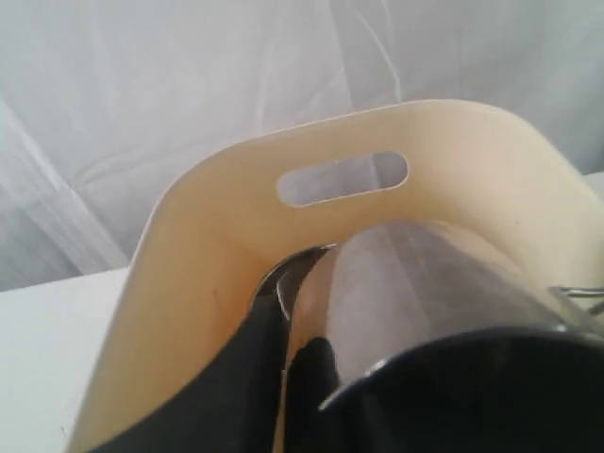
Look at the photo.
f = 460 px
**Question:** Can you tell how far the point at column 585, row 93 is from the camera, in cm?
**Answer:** 39.9 cm.

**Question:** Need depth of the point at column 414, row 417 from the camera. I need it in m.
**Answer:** 0.067 m.

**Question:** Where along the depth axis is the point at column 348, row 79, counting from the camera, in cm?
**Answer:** 38.5 cm.

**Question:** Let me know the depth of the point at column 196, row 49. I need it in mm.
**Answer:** 365 mm.

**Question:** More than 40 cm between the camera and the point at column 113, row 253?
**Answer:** Yep.

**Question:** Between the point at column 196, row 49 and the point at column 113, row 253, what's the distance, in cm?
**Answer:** 25.8 cm.

